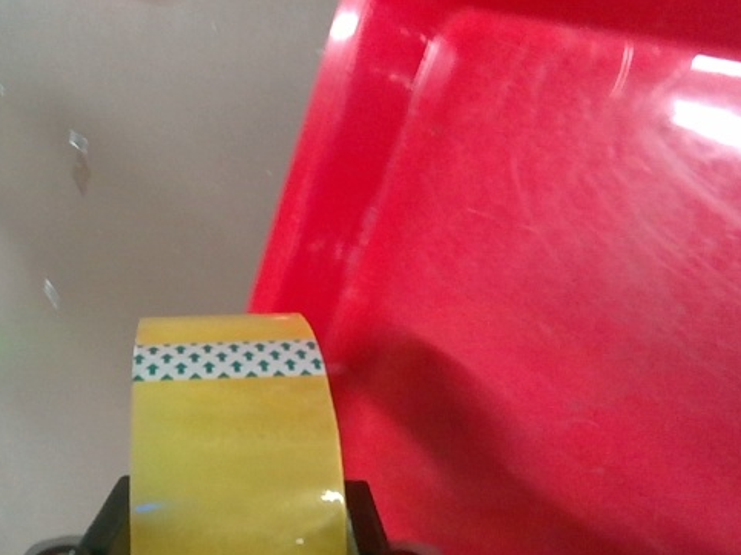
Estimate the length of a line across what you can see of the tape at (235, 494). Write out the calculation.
True size ≈ 4.7 cm
Edge pixels: (129, 490), (344, 486)
Apparent size = √((344 - 129)² + (490 - 486)²) = 215 px
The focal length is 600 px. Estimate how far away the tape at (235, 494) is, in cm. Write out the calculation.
Depth = focal length × true size / apparent size = 600 × 4.7 / 215 = 13.1 cm
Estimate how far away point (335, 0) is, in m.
0.254
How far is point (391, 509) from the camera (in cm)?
23.7
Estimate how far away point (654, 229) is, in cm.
16.5
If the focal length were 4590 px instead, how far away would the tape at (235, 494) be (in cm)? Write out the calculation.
Depth = focal length × true size / apparent size = 4590 × 4.7 / 215 = 100.3 cm
